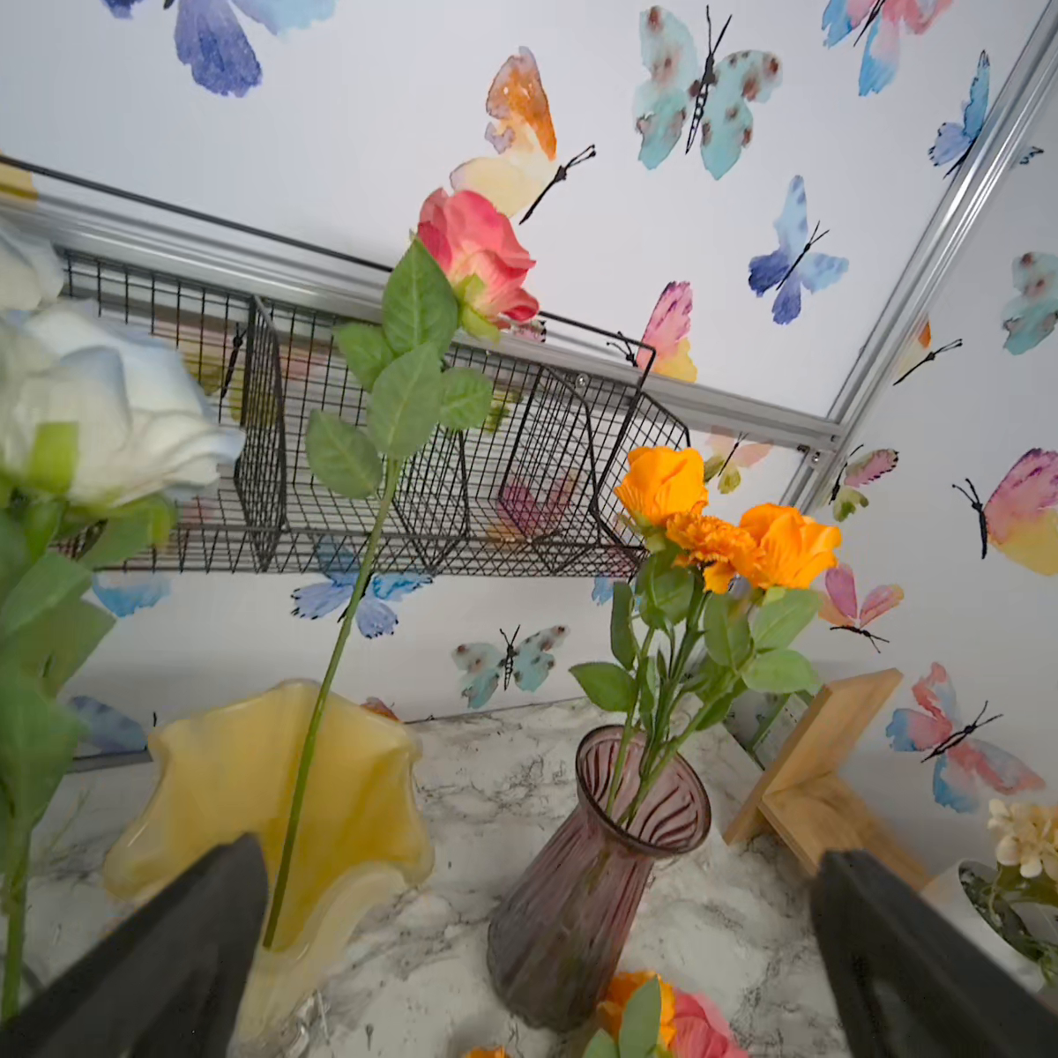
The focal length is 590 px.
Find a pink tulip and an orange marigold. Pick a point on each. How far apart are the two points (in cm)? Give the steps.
Pink tulip: pixel (467, 236), depth ≈ 31.9 cm
Orange marigold: pixel (719, 548), depth ≈ 38.5 cm
Offset in the image plane ≈ 22.3 cm
Depth offset = 38.5 - 31.9 = 6.6 cm
Straight-line distance = sqrt(offset in the image plane^2 + depth offset^2) = sqrt(22.3^2 + 6.6^2) = 23.3 cm
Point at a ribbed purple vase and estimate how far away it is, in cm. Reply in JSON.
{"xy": [561, 923], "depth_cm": 41.3}
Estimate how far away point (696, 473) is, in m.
0.42
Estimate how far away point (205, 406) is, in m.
0.21
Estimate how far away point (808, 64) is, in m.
0.51
